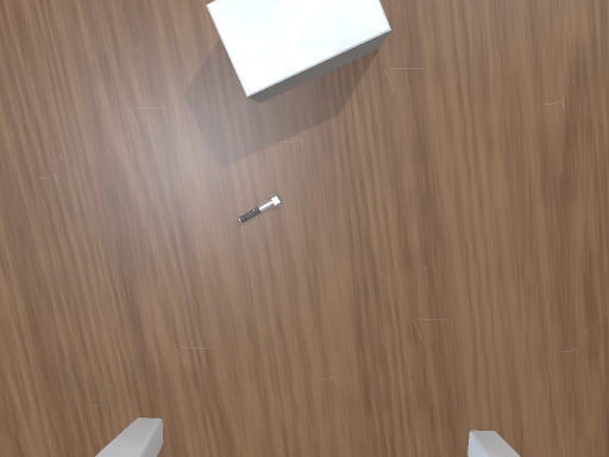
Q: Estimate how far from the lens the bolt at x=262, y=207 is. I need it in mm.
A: That's 338 millimetres.
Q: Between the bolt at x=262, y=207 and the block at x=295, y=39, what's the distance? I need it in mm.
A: 111 millimetres
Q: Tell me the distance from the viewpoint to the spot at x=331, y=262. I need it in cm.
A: It's 34.9 centimetres away.
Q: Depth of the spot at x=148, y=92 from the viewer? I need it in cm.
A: The spot at x=148, y=92 sits about 33.4 centimetres away.
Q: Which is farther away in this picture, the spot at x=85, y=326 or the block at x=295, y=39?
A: The spot at x=85, y=326 is the farther one.
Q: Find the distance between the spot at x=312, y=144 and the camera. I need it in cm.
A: 33.6 centimetres or so.
